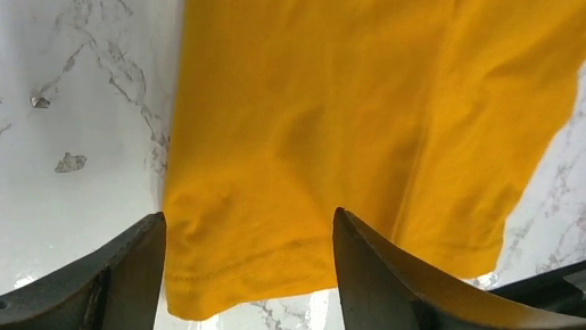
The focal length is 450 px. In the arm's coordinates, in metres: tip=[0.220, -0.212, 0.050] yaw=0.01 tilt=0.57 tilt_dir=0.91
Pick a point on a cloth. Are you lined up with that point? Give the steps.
Cloth: pixel (386, 47)
Going straight down, the gripper lands at: (214, 178)
Offset right in the image: about 0.070 m
Offset up in the image: about 0.048 m
Image right, in the arm's axes = (cos(yaw), sin(yaw)) = (cos(0.01), sin(0.01)) = (1.000, 0.010)
Image up, in the arm's axes = (-sin(yaw), cos(yaw)) = (-0.010, 1.000)
Move = offset right * image right + offset up * image up = 0.070 * (1.000, 0.010) + 0.048 * (-0.010, 1.000) = (0.070, 0.049) m
Goal = tip + move = (0.220, -0.212) + (0.070, 0.049) = (0.290, -0.163) m
Distance to move = sqrt(0.070^2 + 0.049^2) = 0.085 m
Lined up (within 0.02 m)? 0.085 >= 0.02, so no
